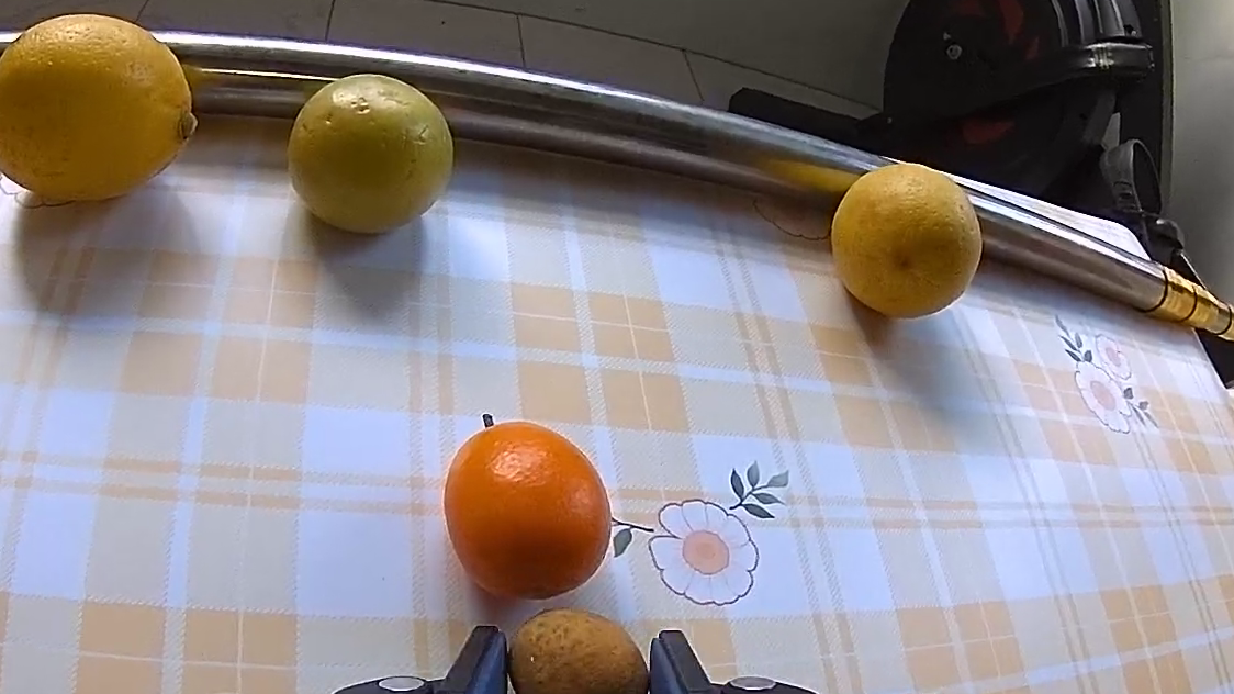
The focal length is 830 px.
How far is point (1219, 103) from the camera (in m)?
0.856
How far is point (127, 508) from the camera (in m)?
0.168
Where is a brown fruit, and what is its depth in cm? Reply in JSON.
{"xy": [579, 674], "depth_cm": 14.7}
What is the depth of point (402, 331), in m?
0.218
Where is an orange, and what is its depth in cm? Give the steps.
Position in the image: (524, 501)
Edges: (526, 423), (526, 597)
Size in pixels = 597 − 423 = 174 px
Actual size ≈ 3.7 cm
Distance from the camera = focal length × actual size ÷ size in pixels = 830 × 3.7 ÷ 174 = 17.6 cm
